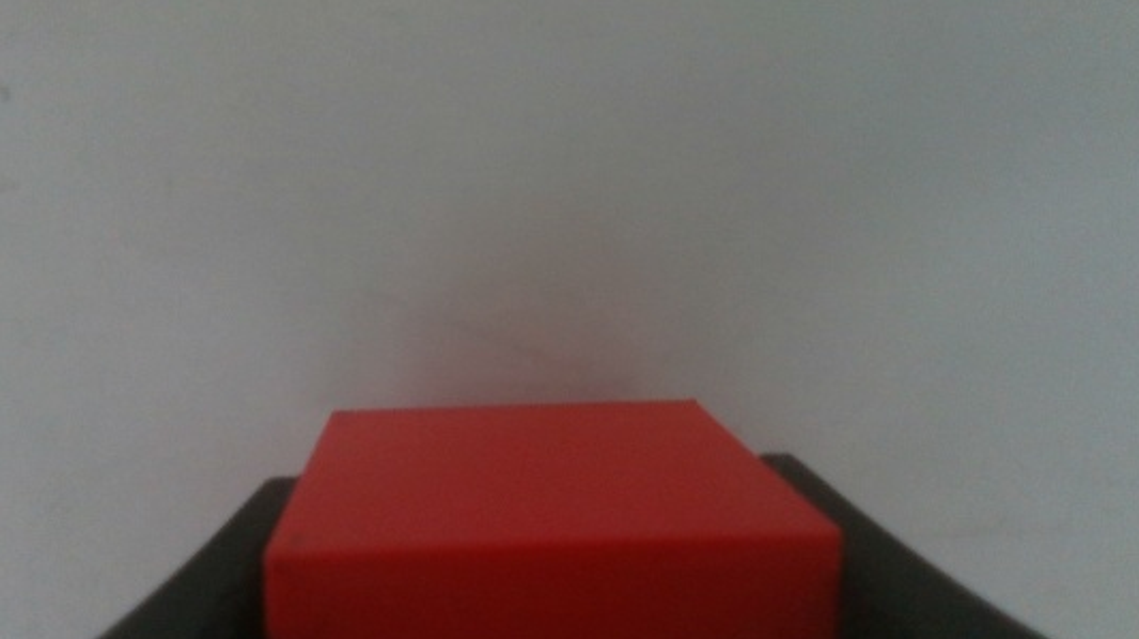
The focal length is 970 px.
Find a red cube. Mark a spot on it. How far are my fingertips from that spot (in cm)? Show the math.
Where the fingertips would meet: at (542, 549), depth ≈ 11.9 cm
Red cube: at (569, 541), depth ≈ 9.0 cm
Forward = object depth - fingertip depth = 9.0 - 11.9 = -2.9 cm
Right of the fingertips ≈ 0.2 cm
Down from the fingertips ≈ -0.8 cm
Straight-line distance = √(forward² + right² + down²) = √((-2.9)² + 0.2² + (-0.8)²) = 3.0 cm
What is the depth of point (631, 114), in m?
0.152
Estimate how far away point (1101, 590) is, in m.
0.165
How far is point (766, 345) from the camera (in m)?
0.157
